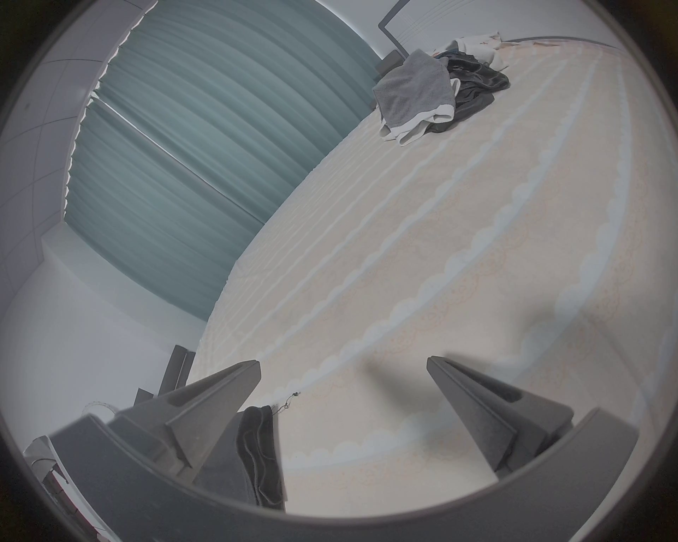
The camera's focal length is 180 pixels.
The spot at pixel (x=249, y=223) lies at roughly 154 centimetres from the camera.
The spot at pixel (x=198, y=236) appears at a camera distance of 148 centimetres.
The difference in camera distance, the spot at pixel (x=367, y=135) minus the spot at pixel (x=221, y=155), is -56 centimetres.
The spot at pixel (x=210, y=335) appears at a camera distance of 67 centimetres.
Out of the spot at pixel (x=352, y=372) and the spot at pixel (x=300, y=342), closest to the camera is the spot at pixel (x=352, y=372).
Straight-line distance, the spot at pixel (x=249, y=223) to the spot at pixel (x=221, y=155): 63 centimetres.
